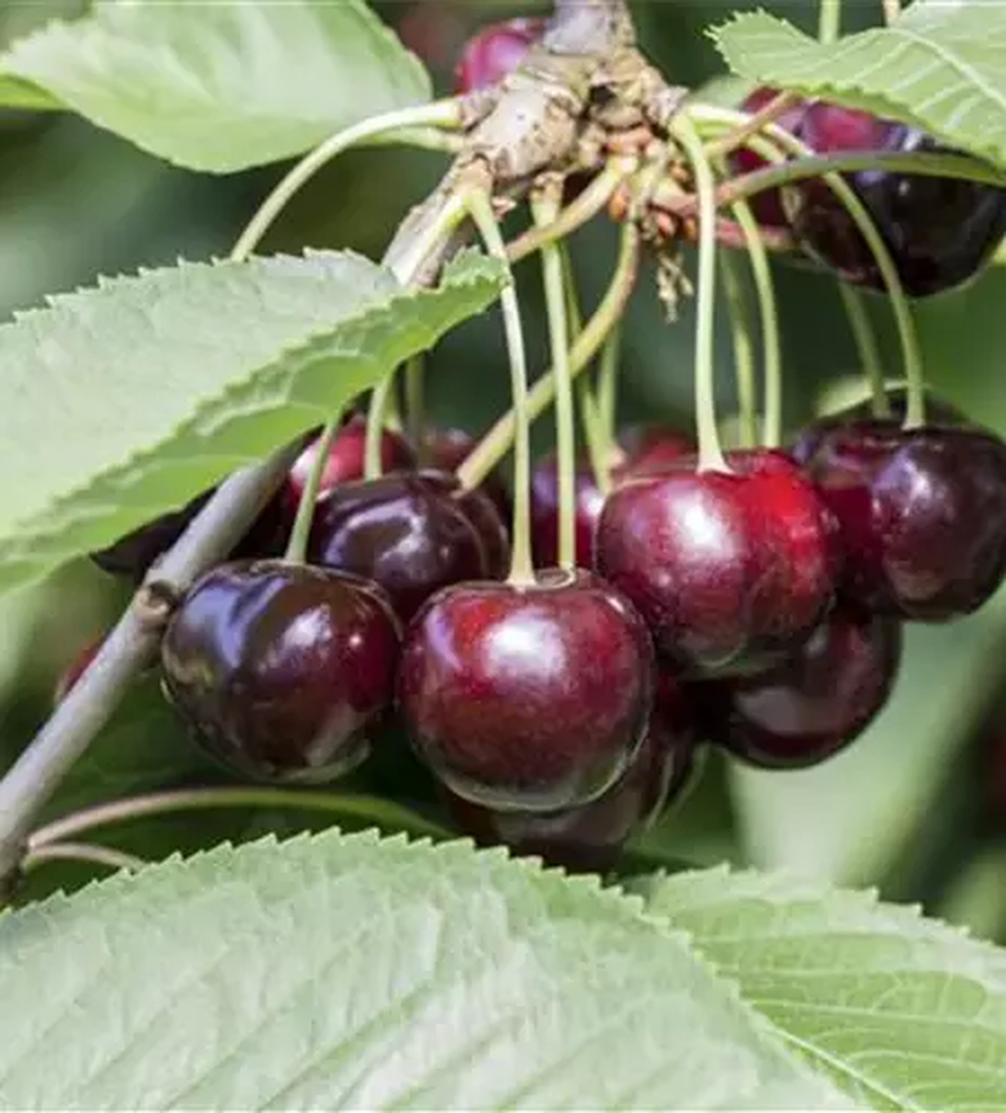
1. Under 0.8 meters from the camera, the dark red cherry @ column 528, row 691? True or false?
true
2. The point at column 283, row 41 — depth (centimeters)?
47.0
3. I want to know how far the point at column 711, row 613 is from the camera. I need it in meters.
0.396
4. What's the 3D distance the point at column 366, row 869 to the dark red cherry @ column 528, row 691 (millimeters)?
25
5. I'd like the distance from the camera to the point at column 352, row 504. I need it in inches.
16.5
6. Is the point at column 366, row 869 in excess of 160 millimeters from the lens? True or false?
true
